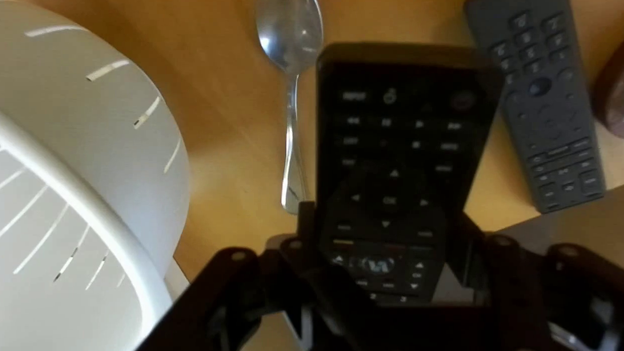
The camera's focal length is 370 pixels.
Operator: Where along the depth axis is pixel column 542, row 81, counting from the camera, in mm?
Robot: I'd say 213 mm.
Operator: How far off is pixel column 49, row 329 from whoever took this picture, in mm?
Robot: About 275 mm.
Operator: Distance of pixel column 531, row 312 from the lens, in mm?
Robot: 84 mm.
Operator: Say how much deeper pixel column 517, row 51 sits than pixel column 466, row 102. [mm]
Robot: 91 mm.
Operator: Taking pixel column 411, row 148 as the reference, how far behind it is pixel column 113, row 134 in depth, in mm?
Robot: 38 mm farther.
